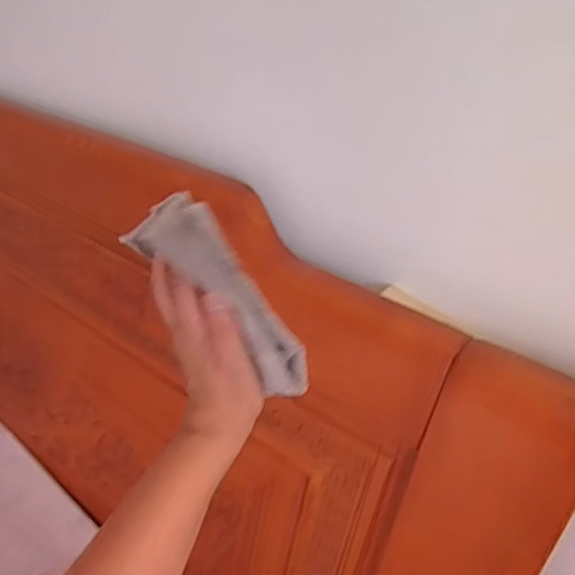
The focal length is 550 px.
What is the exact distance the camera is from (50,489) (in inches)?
35.94

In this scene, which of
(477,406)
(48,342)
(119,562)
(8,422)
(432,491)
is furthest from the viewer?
(8,422)

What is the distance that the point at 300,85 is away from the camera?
3.505 ft

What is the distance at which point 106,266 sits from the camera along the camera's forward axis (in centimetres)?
72.3

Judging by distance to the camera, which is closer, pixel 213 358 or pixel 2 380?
pixel 213 358

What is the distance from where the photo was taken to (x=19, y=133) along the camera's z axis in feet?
3.276

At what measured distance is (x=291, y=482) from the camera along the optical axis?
2.015 ft

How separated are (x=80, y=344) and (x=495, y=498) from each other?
1.959 ft

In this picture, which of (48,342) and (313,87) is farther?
(313,87)

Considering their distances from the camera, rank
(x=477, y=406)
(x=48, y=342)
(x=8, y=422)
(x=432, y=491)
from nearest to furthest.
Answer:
(x=477, y=406), (x=432, y=491), (x=48, y=342), (x=8, y=422)

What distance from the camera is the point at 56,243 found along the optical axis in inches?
30.15

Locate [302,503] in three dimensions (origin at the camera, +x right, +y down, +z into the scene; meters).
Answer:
(0.014, 0.239, 0.616)

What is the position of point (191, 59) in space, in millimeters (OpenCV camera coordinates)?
(-204, -481, 1139)

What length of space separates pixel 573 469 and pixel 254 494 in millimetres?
351

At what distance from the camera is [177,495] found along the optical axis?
1.071 feet

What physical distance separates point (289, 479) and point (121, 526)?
32.1 cm

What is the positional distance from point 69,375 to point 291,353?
62.1cm

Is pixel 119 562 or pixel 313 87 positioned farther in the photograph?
pixel 313 87

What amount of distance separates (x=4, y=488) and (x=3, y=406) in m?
0.151

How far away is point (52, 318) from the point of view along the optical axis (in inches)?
33.40

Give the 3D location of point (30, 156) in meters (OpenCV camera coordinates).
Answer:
(-0.488, -0.250, 0.993)

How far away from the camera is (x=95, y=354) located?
31.29 inches

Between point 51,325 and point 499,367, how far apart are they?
0.678m
